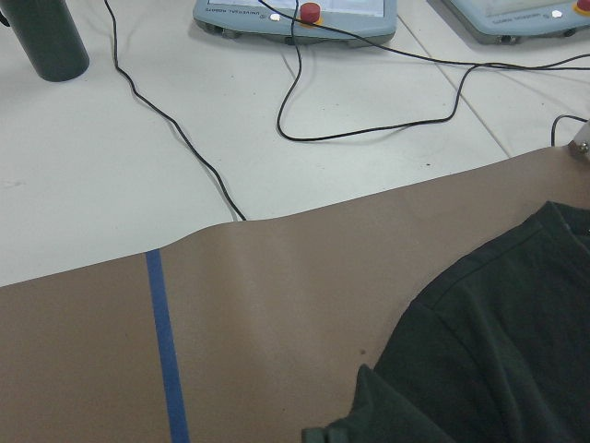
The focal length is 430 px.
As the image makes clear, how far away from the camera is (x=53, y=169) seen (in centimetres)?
49.1

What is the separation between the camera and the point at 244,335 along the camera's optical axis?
28.1 centimetres

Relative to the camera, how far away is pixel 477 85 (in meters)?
0.592

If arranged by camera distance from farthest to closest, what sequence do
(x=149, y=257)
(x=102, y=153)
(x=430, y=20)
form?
(x=430, y=20) → (x=102, y=153) → (x=149, y=257)

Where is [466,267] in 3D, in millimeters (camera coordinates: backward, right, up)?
(-308, 123, -31)

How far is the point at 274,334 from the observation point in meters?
0.283

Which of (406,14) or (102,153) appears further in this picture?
(406,14)

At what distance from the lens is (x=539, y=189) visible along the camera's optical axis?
354 millimetres

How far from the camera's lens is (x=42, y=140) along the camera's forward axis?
516mm

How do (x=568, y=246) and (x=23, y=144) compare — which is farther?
(x=23, y=144)

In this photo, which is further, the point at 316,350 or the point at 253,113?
the point at 253,113

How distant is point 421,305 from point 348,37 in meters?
0.452

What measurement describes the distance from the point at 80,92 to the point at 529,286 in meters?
0.565

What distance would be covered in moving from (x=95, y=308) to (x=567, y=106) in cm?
61.0

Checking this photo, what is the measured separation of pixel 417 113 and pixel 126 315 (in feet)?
1.432

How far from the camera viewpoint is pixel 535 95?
58.1 centimetres

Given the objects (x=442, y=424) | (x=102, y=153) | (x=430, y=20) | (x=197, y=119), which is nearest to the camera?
(x=442, y=424)

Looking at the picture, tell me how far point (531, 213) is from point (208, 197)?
31.5 centimetres

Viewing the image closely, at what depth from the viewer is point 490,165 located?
36.7 centimetres

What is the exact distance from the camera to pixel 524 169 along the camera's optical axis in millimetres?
365

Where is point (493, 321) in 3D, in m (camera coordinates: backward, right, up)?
(-0.286, 0.132, -0.065)

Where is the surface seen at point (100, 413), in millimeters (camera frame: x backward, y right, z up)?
(-254, -116, -113)

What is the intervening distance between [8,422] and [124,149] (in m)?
0.335
